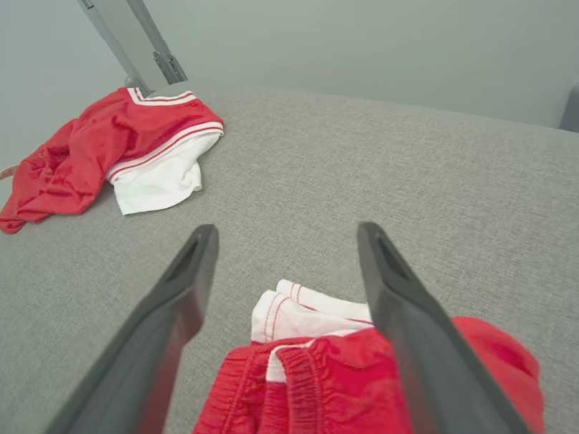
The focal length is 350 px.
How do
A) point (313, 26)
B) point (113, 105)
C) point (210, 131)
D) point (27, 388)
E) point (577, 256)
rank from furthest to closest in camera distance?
point (313, 26) > point (113, 105) > point (210, 131) > point (27, 388) > point (577, 256)

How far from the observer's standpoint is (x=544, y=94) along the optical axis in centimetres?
48.3

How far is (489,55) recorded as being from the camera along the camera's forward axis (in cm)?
48.2

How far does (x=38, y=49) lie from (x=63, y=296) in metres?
0.60

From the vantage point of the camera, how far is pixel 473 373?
65 millimetres

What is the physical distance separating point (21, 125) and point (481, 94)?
0.82 meters

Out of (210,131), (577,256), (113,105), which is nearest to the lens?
(577,256)

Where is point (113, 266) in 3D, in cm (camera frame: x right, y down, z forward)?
(-15.5, 4.4, 30.5)

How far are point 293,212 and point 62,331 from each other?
0.21m

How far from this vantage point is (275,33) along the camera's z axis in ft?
2.10

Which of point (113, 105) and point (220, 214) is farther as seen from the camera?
point (113, 105)

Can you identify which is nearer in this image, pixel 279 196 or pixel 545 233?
pixel 545 233

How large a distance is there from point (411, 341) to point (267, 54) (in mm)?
715

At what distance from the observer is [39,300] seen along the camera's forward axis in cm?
31.2

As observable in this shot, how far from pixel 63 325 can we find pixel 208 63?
0.69 m

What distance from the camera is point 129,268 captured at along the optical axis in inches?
11.69

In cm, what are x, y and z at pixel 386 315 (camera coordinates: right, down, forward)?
(2.3, 2.3, 8.5)

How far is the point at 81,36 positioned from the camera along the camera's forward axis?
0.70 meters

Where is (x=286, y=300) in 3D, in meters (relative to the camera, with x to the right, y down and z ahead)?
(-0.002, 0.052, 0.221)

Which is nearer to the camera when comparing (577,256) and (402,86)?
(577,256)

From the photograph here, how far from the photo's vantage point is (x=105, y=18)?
73.2 centimetres

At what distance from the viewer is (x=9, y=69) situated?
2.018ft

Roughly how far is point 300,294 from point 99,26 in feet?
2.61
